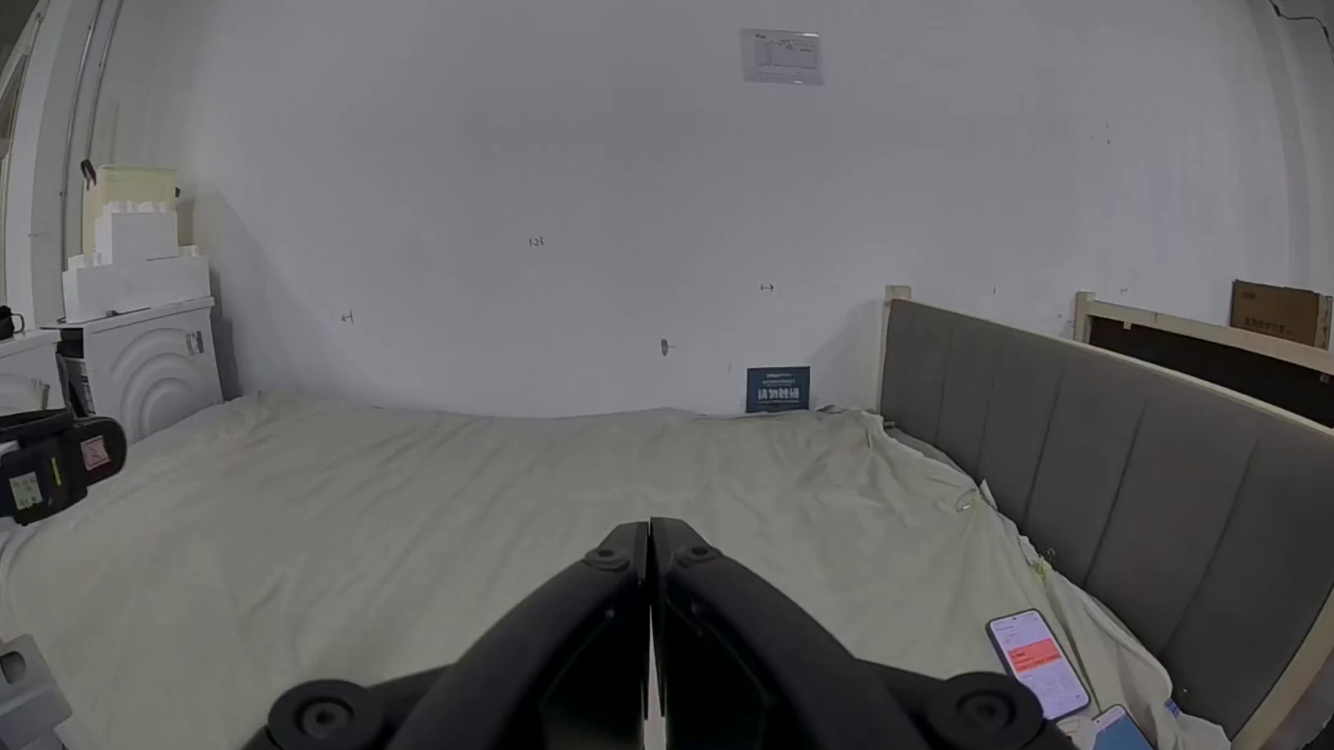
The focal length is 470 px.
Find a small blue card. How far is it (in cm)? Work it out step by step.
Position in the image: (774, 388)
Endpoints: (746, 390), (809, 389)
Size in pixels = sqrt((809 - 746)^2 + (390 - 389)^2) = 63 px
Physical size ≈ 17.7 cm
Depth = focal length * physical size / size in pixels = 470 * 17.7 / 63 = 132.0 cm
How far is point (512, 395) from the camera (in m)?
1.257
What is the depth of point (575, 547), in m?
0.620
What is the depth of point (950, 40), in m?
1.071
